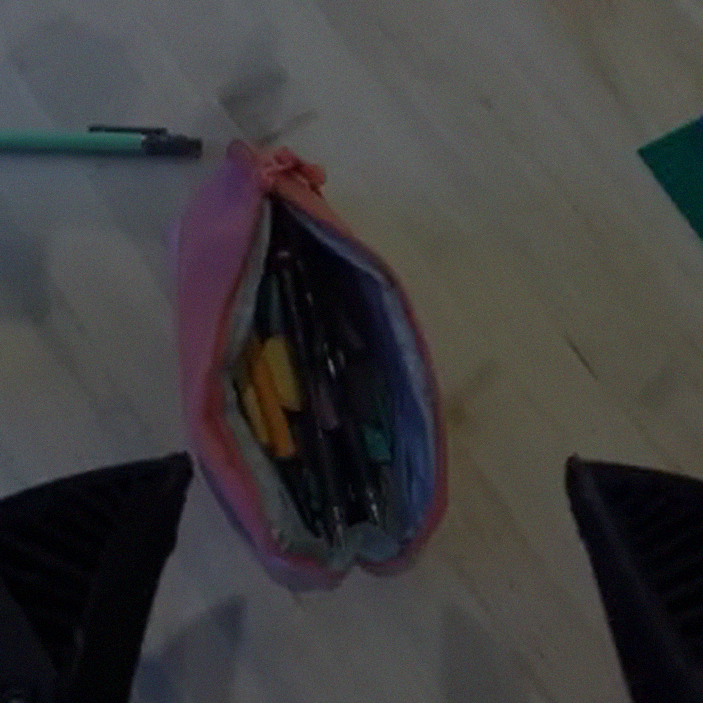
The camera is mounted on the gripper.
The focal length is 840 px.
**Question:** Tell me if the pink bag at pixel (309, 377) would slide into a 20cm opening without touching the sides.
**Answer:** Yes.

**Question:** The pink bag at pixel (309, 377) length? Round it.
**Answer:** Approx. 20cm.

